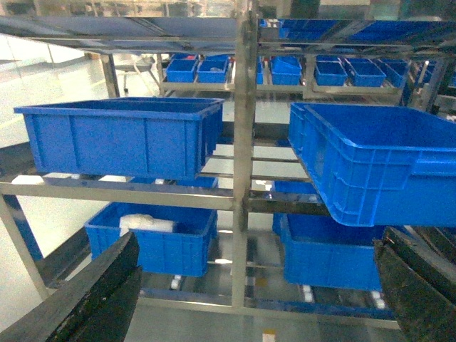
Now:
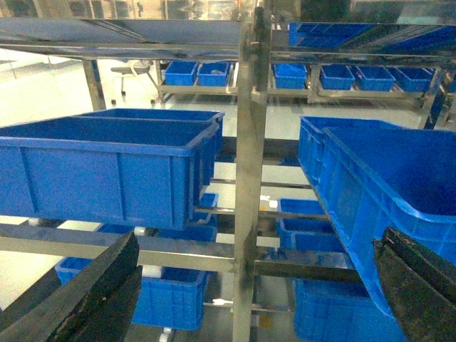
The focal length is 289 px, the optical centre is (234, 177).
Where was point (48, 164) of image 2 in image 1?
[89, 129]
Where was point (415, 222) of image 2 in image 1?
[353, 149]
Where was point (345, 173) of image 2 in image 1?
[318, 134]
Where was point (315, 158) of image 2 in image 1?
[299, 132]
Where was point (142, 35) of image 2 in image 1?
[163, 29]
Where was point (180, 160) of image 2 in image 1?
[192, 123]
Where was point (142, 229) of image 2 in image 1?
[161, 181]
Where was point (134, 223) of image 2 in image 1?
[155, 175]
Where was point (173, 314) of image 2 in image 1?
[183, 262]
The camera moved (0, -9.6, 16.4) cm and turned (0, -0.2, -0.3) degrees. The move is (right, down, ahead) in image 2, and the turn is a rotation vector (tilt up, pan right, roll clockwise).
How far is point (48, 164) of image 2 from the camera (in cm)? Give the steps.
Match in image 1: (89, 129)
Lens distortion: small
Corrected for the turn = (89, 129) rotated by (0, 0.2, 0.3) degrees = (91, 128)
Disparity in x = 91 − 48 = 43 px
Pixels from centre = 91 − 234 = -143 px
Depth = (focal length × move right − pixels from centre × move ahead) / disparity = (289 × 0 − (-143) × 16.4) / 43 = (0 − (-2345.2)) / 43 = 2345.2 / 43 = 54.5 cm
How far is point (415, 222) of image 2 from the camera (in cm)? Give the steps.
Match in image 1: (353, 149)
Lens distortion: small
Corrected for the turn = (353, 149) rotated by (0, 0.2, 0.3) degrees = (354, 150)
Disparity in y = 150 − 222 = -72 px
Pixels from centre = 150 − 177 = -27 px
Depth = (focal length × move down − pixels from centre × move ahead) / disparity = (289 × (-9.6) − (-27) × 16.4) / (-72) = (-2774.4 − (-442.8)) / (-72) = -2331.6 / (-72) = 32.4 cm
